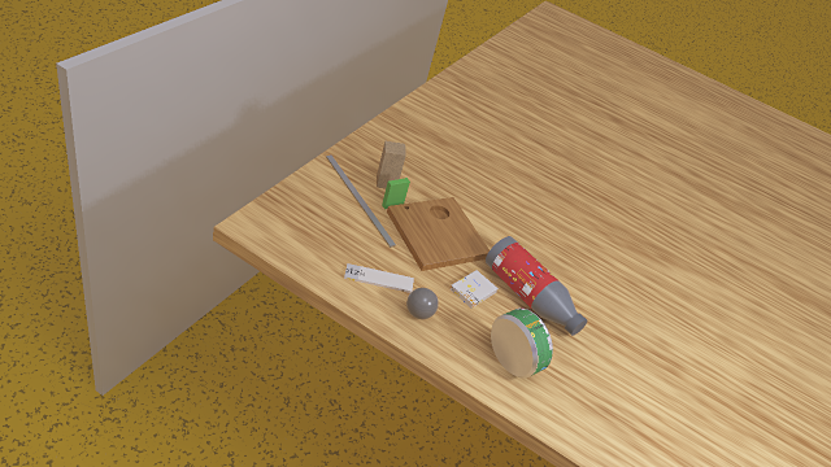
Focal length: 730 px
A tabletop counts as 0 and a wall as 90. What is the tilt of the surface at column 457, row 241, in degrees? 0°
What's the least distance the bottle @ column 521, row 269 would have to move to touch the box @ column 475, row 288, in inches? 0.6 inches
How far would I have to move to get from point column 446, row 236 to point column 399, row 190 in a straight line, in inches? 4.0 inches
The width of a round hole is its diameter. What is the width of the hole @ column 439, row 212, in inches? 1.3 inches
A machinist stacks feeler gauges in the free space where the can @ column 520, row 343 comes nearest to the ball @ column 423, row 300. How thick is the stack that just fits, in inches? 3.0 inches
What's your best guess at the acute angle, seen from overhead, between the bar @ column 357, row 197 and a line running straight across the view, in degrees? 59°
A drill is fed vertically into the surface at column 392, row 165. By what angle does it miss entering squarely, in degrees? 90°
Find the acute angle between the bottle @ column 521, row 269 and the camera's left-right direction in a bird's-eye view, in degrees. 51°
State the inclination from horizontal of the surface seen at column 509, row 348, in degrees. 90°
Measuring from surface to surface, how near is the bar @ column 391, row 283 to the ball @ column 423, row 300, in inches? 0.8 inches
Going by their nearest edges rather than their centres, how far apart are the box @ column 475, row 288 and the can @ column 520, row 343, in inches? 2.4 inches
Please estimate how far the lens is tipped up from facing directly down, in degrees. 49°
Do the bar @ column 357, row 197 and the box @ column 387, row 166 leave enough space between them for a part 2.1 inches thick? nope
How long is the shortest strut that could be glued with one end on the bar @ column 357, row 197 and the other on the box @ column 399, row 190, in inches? 0.9 inches
